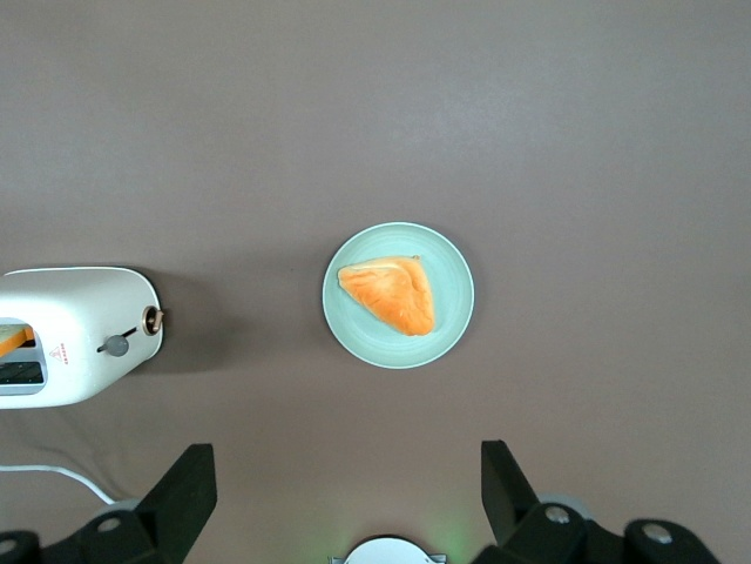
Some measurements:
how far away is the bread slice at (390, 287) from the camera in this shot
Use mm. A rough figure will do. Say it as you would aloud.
Five hundred seventy-four millimetres
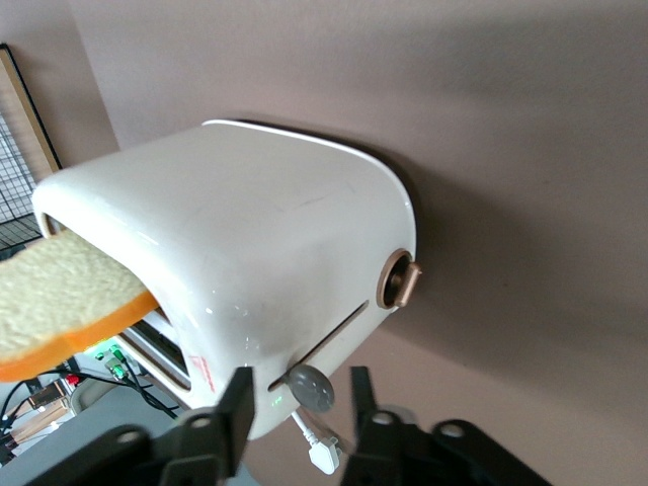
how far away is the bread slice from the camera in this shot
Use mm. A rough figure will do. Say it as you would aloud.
Two hundred fifteen millimetres
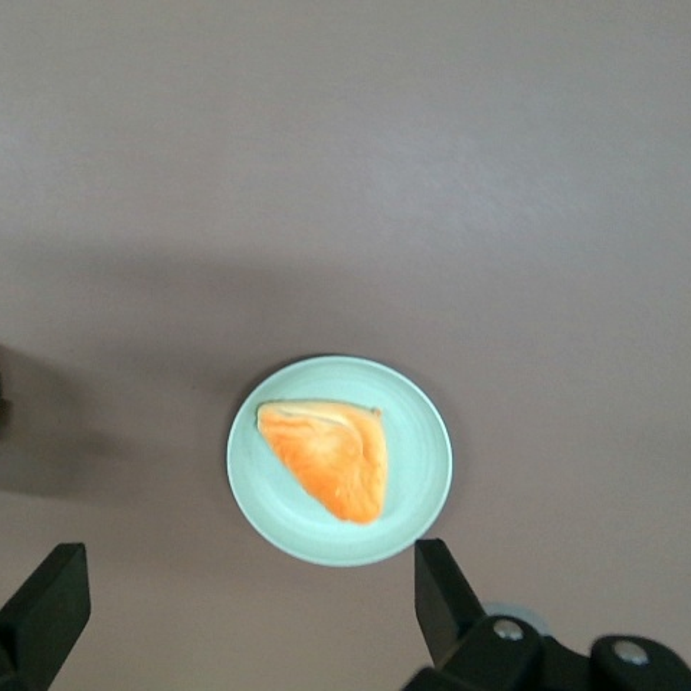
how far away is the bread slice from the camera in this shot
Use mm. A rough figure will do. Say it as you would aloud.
Four hundred seventy millimetres
